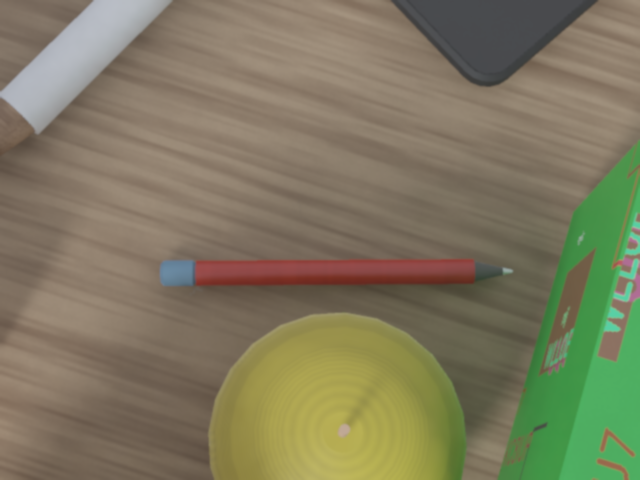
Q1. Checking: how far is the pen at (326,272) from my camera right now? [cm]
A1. 39

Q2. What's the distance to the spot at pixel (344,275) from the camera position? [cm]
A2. 39

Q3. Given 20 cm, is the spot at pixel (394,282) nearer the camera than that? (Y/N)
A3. N.

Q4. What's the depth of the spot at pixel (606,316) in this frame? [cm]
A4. 31

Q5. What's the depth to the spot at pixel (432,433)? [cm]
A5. 33

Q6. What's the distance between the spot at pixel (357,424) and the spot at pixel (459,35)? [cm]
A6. 14

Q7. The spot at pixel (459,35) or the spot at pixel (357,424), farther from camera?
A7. spot at pixel (459,35)

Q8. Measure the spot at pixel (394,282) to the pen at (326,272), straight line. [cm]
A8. 2

